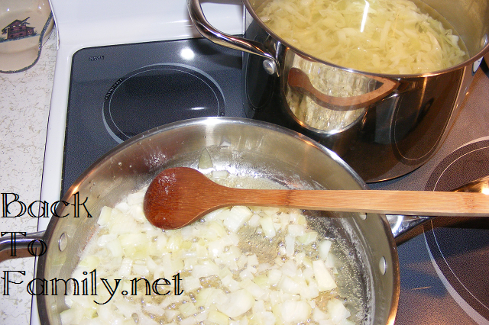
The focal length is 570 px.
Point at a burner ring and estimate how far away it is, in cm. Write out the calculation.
Position in the image: (159, 98)
Endpoints: (102, 112), (218, 86)
Span in pixels = √((218 - 102)² + (112 - 86)²) = 119 px
Actual span ≈ 15.0 cm
Distance = focal length · actual span / span in pixels = 570 · 15.0 / 119 = 71.8 cm
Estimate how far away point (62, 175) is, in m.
0.637
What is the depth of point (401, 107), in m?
0.571
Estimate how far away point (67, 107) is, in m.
0.698
